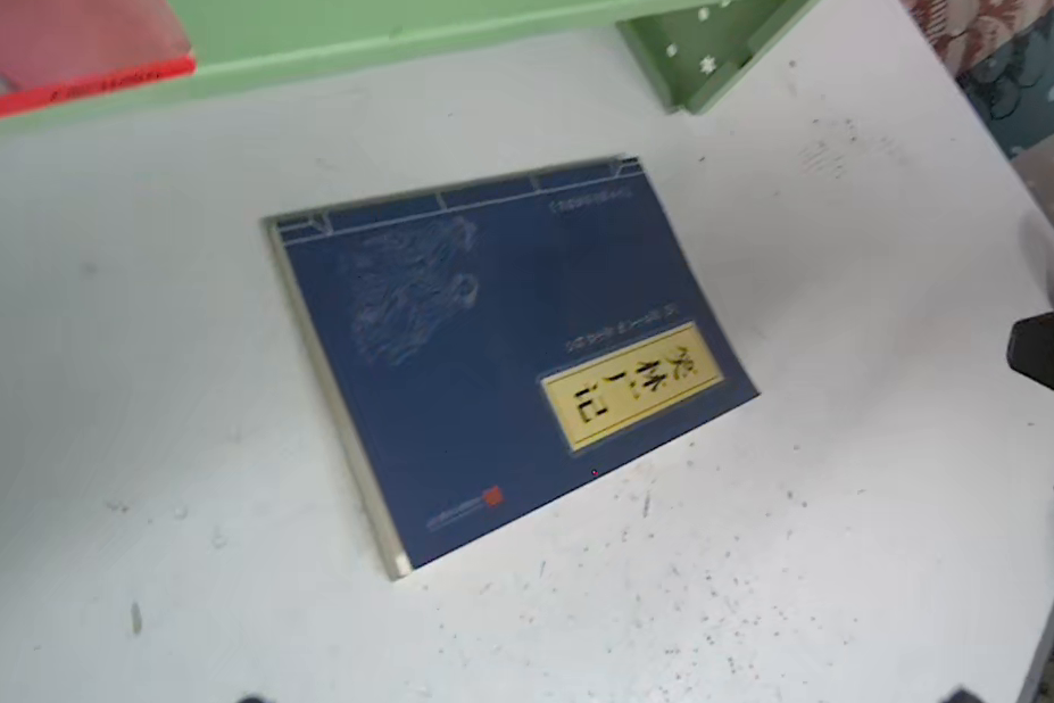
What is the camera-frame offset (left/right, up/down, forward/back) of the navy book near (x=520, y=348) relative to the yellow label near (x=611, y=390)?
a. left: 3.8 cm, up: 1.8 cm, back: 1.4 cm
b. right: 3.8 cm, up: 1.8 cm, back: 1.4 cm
a. left: 3.8 cm, up: 1.8 cm, back: 1.4 cm
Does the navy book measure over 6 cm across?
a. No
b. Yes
b. Yes
